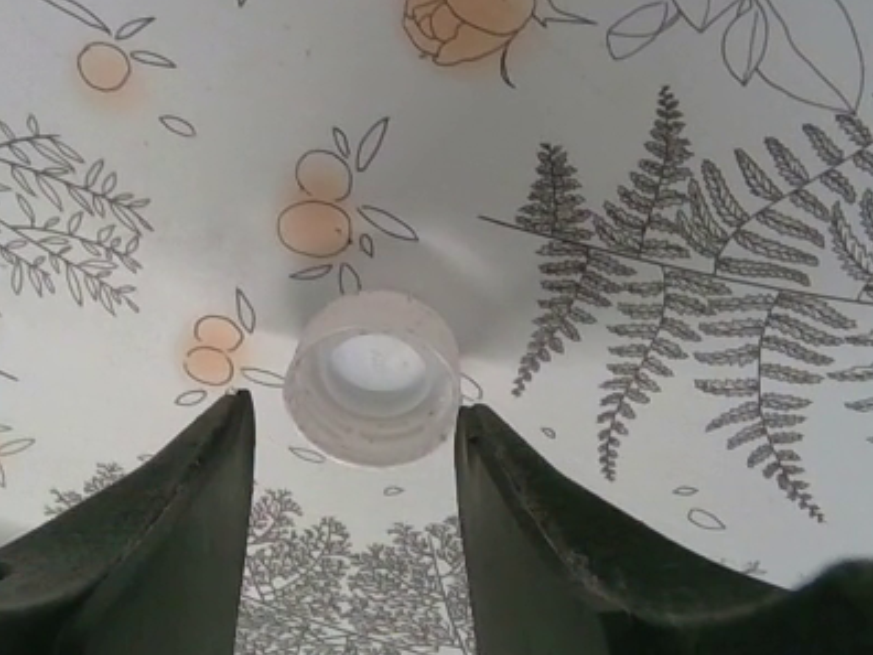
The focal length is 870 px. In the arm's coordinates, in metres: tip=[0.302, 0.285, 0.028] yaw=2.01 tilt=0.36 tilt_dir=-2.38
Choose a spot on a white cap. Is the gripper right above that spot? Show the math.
White cap: at (375, 378)
Spot straight below the gripper: (353, 416)
Gap right in the image ≈ 0.004 m
Gap up in the image ≈ 0.006 m
Image right, in the arm's axes = (cos(yaw), sin(yaw)) = (cos(2.01), sin(2.01)) = (-0.425, 0.905)
Image up, in the arm's axes = (-sin(yaw), cos(yaw)) = (-0.905, -0.425)
Move = gap right * image right + gap up * image up = 0.004 * (-0.425, 0.905) + 0.006 * (-0.905, -0.425) = (-0.007, 0.001) m
Target = tip + move = (0.302, 0.285) + (-0.007, 0.001) = (0.295, 0.286) m
Length of the move = sqrt((-0.007)^2 + 0.001^2) = 0.007 m
Lined up (within 0.02 m)? 0.007 < 0.02, so yes
